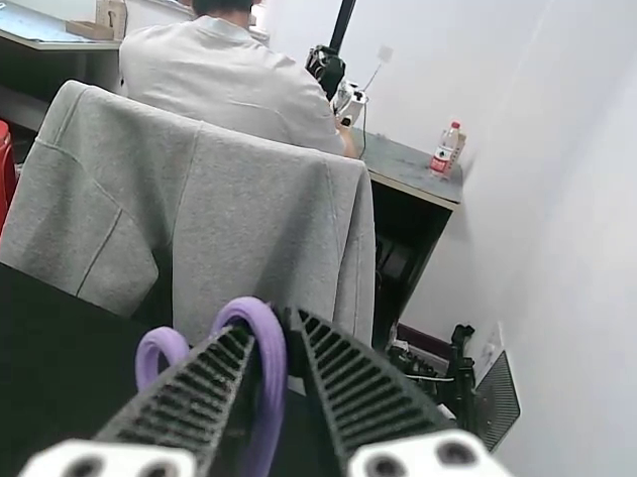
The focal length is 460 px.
Please tell me the depth of the strap near (273, 373) as seen from the camera. Answer: 4.5 in
Compare the spot at (414, 142) with the spot at (306, 115): which one is closer to the camera? Answer: the spot at (306, 115)
Estimate the camera's range to the spot at (629, 436). Answer: 30.9 in
Check whether the spot at (478, 383) lies at a greater depth than the spot at (500, 128). Return a boolean. Answer: false
How far is the spot at (86, 30) from me, looking through this camera? Answer: 80.5 in
What's the camera's distance to the spot at (76, 343)? Answer: 20.8 in
Straight-line distance, the spot at (86, 30) to the spot at (629, 436)? Answer: 94.0 in
